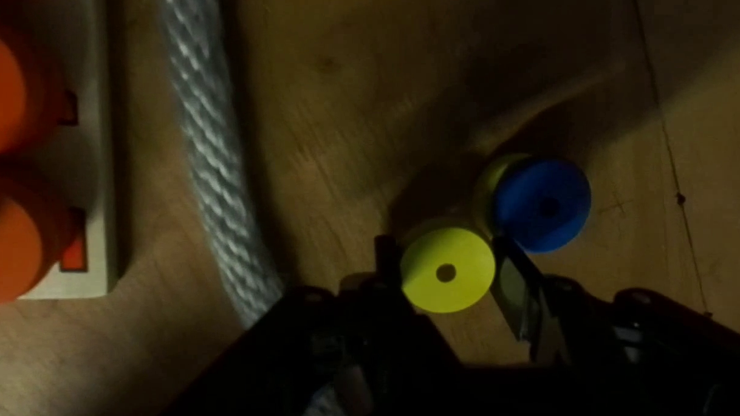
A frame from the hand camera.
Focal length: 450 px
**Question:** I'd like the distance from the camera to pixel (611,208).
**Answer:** 0.19 m.

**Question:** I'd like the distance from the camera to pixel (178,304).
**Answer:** 0.16 m.

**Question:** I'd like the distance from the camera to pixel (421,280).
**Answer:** 0.16 m.

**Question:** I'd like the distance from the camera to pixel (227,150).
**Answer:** 0.14 m.

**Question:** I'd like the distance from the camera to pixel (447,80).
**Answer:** 0.16 m.

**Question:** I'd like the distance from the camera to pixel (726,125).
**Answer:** 0.19 m.

